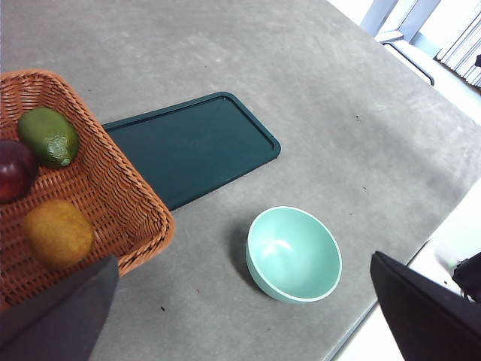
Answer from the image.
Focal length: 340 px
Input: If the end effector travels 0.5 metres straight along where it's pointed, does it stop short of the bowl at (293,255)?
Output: No
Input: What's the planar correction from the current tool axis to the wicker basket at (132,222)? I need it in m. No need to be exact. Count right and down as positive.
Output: [-0.13, 0.11]
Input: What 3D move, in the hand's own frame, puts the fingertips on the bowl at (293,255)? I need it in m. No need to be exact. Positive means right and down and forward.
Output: [0.06, 0.18, 0.28]
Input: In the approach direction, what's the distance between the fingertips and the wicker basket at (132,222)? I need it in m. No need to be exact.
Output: 0.24
